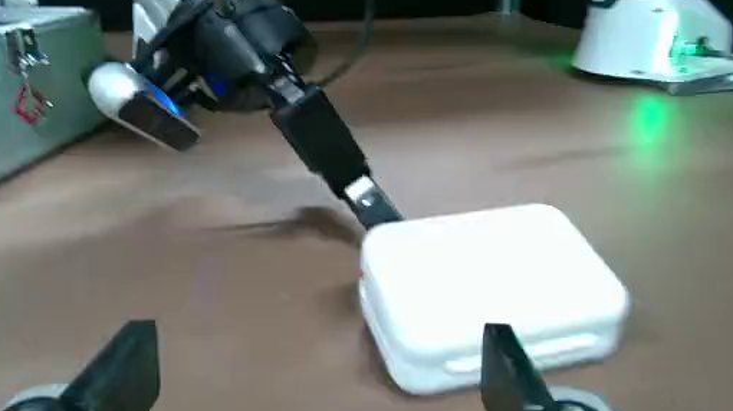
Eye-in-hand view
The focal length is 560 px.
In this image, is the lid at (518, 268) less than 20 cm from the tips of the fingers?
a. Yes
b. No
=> a
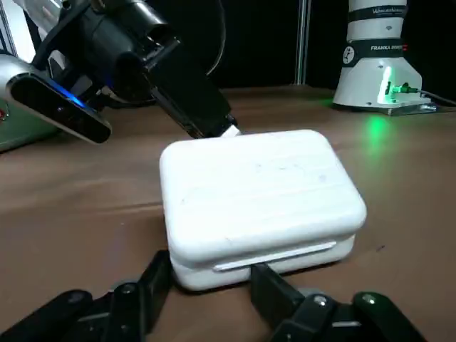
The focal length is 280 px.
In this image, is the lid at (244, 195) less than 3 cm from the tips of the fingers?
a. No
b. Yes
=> a
